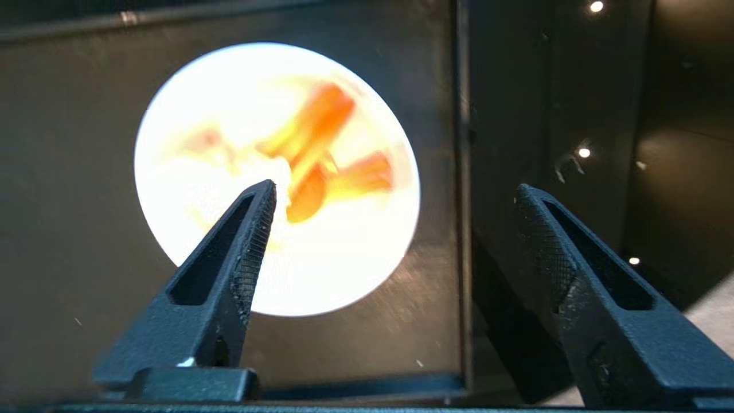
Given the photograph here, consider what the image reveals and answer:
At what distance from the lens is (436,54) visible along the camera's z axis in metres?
0.170

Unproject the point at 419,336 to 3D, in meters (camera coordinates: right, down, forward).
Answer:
(0.033, 0.082, 0.236)

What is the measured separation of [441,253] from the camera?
0.694 feet

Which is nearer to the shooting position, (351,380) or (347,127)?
(347,127)

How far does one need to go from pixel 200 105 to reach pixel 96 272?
13.6 cm

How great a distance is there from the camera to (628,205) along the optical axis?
0.676ft

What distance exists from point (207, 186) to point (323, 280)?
7.2cm

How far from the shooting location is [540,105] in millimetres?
187

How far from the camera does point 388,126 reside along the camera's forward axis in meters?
0.170

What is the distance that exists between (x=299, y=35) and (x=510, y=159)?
0.407ft

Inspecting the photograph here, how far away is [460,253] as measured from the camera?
0.212 m

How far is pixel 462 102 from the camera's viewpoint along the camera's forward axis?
0.584 feet

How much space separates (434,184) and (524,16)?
0.296 feet

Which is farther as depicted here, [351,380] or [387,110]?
[351,380]

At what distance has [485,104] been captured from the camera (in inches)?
7.39

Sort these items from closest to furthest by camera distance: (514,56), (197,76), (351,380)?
(197,76)
(514,56)
(351,380)

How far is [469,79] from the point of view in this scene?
182 millimetres

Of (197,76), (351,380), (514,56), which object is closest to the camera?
(197,76)

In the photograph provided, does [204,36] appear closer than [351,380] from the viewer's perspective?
Yes

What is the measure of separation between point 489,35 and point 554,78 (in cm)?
4.0

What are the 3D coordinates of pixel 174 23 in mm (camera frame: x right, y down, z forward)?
(-88, -84, 165)

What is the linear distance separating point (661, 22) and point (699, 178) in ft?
0.289

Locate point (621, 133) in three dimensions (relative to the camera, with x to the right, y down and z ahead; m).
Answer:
(0.134, -0.040, 0.191)
